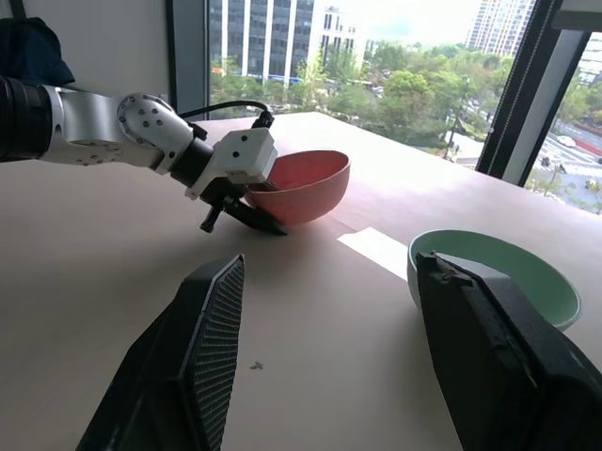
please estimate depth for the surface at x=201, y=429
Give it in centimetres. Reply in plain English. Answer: The camera is separated from the surface at x=201, y=429 by 6.5 cm.
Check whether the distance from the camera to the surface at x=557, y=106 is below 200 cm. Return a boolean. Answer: true
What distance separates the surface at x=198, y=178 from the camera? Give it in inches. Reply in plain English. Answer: From where the picture was taken, the surface at x=198, y=178 is about 13.9 in away.
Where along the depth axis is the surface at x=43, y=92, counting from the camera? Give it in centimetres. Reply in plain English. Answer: The camera is separated from the surface at x=43, y=92 by 28.4 cm.
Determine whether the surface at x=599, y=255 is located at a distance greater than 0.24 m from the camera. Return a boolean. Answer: true
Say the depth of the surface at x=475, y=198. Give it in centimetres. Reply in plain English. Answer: In camera coordinates, the surface at x=475, y=198 has a depth of 58.8 cm.
